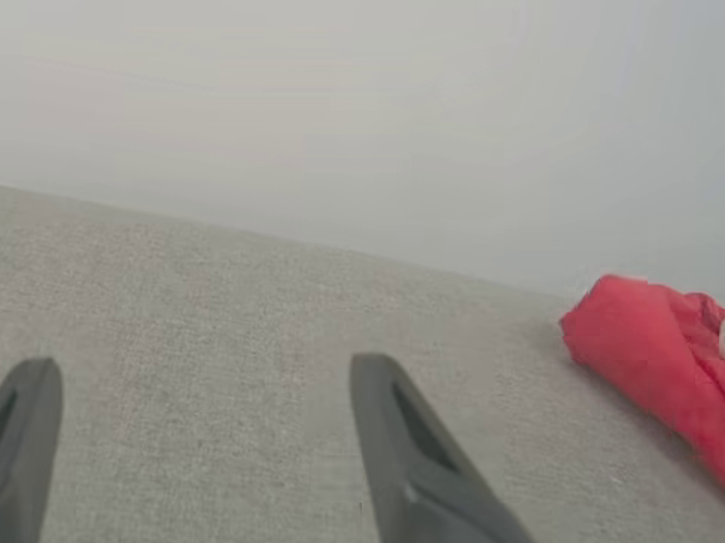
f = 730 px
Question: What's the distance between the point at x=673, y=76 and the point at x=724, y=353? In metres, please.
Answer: 0.349 m

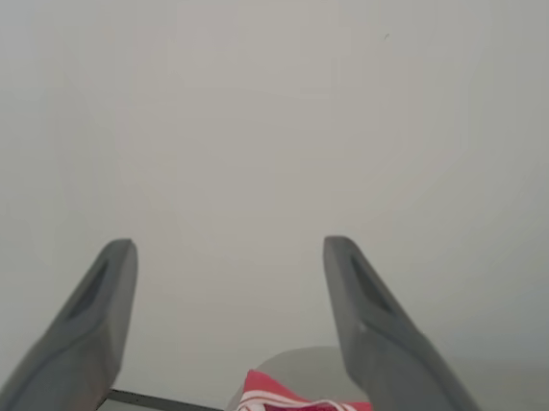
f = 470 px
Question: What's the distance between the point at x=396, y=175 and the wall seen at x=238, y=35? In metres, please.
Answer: 0.288 m

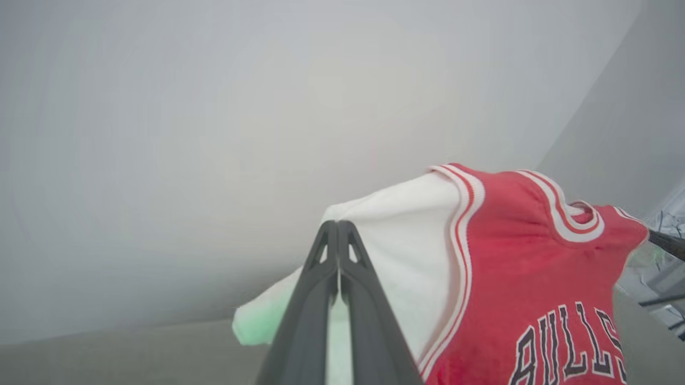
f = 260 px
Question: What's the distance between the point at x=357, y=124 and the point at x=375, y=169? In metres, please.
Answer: 0.084 m

